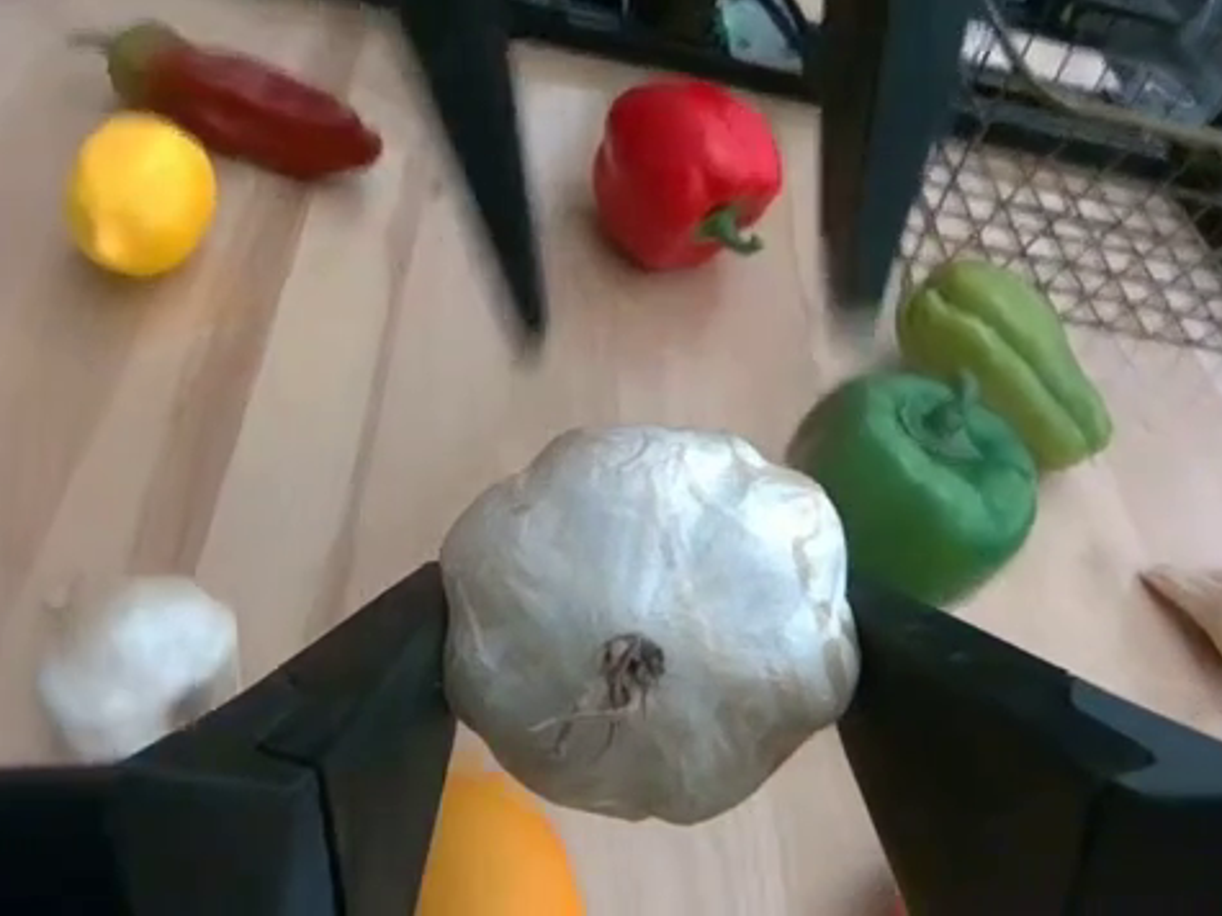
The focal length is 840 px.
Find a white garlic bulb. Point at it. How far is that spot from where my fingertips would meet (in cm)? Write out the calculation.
Where the fingertips would meet: pixel (654, 599), depth ~ 10.9 cm
White garlic bulb: pixel (649, 616), depth ~ 8.4 cm
Ahead = object depth - fingertip depth = 8.4 - 10.9 = -2.5 cm
Right of the fingertips ~ -0.3 cm
Down from the fingertips ~ -0.2 cm
Total distance = sqrt(ahead**2 + right**2 + down**2) = sqrt((-2.5)**2 + (-0.3)**2 + (-0.2)**2) = 2.5 cm
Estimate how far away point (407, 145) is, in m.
0.412
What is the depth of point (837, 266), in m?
0.118
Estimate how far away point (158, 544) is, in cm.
26.3
